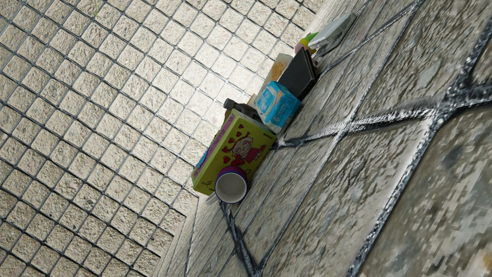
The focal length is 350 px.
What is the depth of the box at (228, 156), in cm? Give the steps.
Edge pixels: (261, 124), (211, 202)
Real size ≈ 23.6 cm
Size in pixels = √((261 − 211)² + (202 − 124)²) = 93 px
Distance from the camera = focal length × real size / size in pixels = 350 × 23.6 / 93 = 88.8 cm
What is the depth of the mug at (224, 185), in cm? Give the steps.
Edge pixels: (206, 204), (243, 170)
Real size ≈ 11.8 cm
Size in pixels = √((243 − 206)² + (204 − 170)²) = 50 px
Distance from the camera = focal length × real size / size in pixels = 350 × 11.8 / 50 = 82.6 cm
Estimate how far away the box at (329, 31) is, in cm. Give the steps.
Edge pixels: (316, 54), (356, 16)
Real size ≈ 14.6 cm
Size in pixels = √((356 − 316)² + (54 − 16)²) = 55 px
Distance from the camera = focal length × real size / size in pixels = 350 × 14.6 / 55 = 92.9 cm
